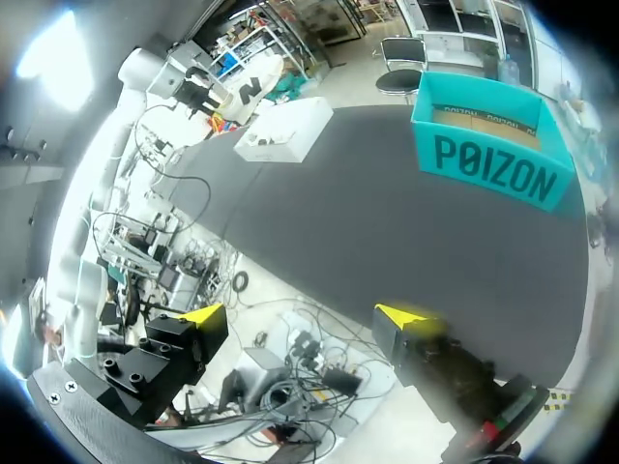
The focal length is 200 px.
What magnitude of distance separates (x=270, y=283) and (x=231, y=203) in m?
0.87

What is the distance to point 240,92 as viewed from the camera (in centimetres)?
51.0

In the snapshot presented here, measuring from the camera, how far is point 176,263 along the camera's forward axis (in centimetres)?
217.1

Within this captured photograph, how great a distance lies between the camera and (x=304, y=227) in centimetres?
56.9

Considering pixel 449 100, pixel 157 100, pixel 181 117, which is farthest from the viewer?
pixel 181 117

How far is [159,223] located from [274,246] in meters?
4.09

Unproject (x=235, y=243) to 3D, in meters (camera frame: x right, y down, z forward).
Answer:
(-0.243, 0.032, 0.710)

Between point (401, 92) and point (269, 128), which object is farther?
point (401, 92)

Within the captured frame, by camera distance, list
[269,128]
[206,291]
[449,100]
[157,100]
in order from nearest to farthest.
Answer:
[449,100]
[269,128]
[206,291]
[157,100]

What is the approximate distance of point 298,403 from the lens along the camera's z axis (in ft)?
2.81

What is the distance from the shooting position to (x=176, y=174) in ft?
5.86

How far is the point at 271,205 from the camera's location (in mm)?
685

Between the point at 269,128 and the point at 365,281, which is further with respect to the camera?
the point at 269,128

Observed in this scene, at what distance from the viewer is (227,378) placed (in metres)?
0.82

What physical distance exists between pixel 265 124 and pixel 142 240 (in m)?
3.59

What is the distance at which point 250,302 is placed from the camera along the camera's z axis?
157.1 cm

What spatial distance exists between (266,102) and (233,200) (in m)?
3.00

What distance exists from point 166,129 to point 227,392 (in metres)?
4.90

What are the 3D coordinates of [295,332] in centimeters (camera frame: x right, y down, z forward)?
(-4.4, 58.0, 111.6)

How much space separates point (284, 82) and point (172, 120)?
2.73 metres

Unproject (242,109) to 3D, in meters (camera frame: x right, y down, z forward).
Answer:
(-0.196, -0.404, 0.554)

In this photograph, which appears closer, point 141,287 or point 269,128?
point 269,128

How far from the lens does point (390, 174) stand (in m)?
0.49
